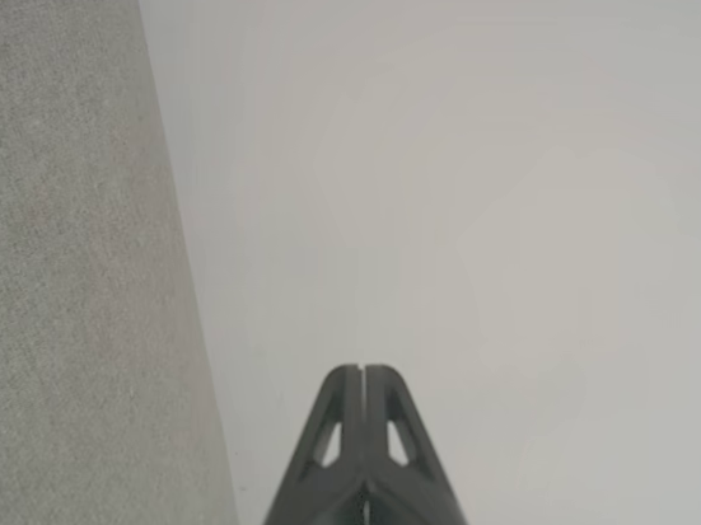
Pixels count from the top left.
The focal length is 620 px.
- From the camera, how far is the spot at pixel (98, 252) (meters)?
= 0.291
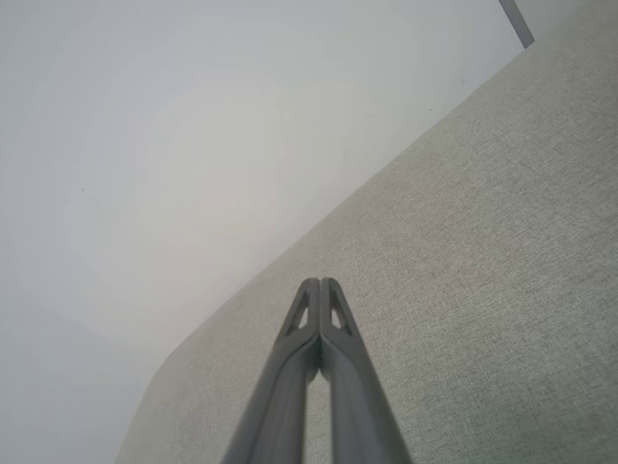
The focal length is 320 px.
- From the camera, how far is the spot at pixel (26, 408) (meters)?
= 0.717
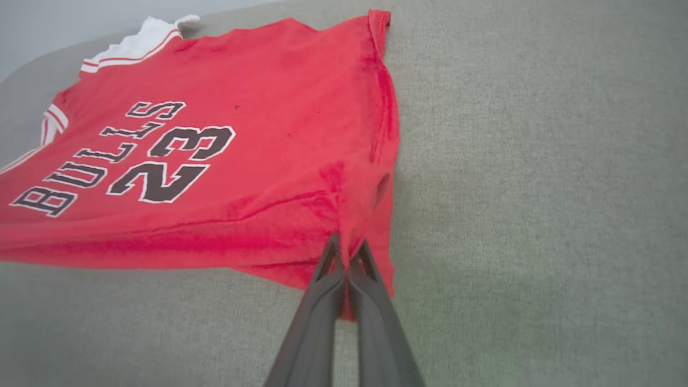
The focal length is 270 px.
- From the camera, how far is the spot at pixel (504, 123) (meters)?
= 0.203
